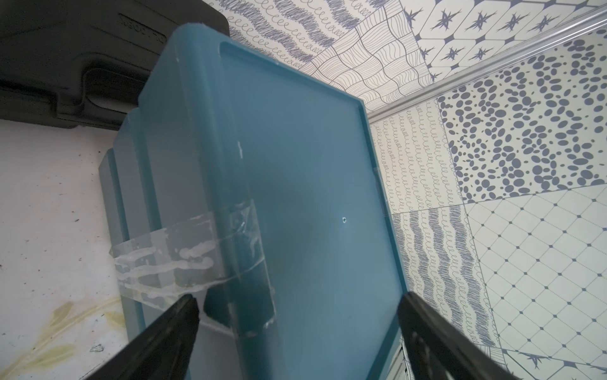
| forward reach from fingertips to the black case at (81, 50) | 0.15 metres. |
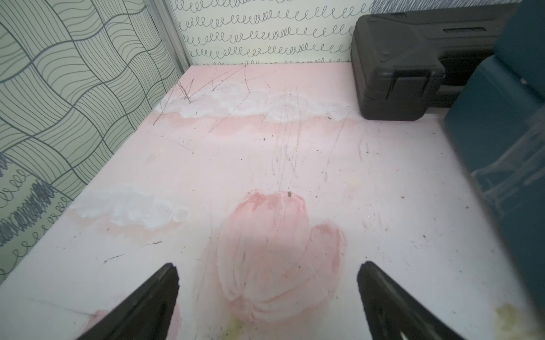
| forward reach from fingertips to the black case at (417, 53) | 0.18 metres. |
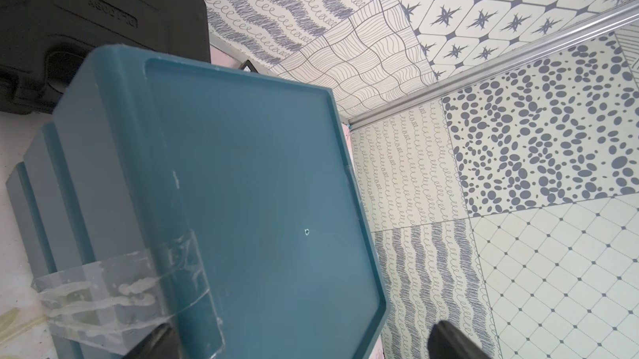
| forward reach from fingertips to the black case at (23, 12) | 0.18 metres. |
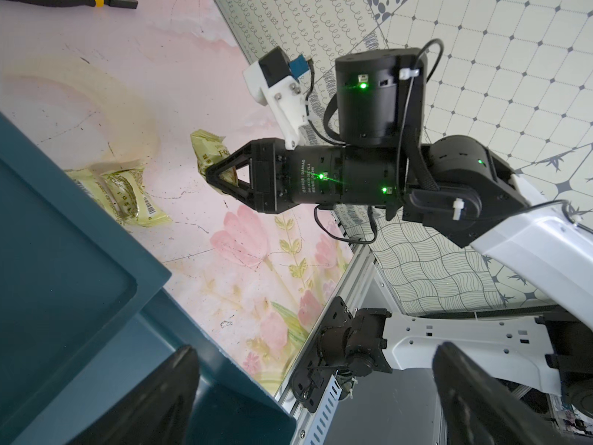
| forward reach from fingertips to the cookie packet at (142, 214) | 0.21 metres. |
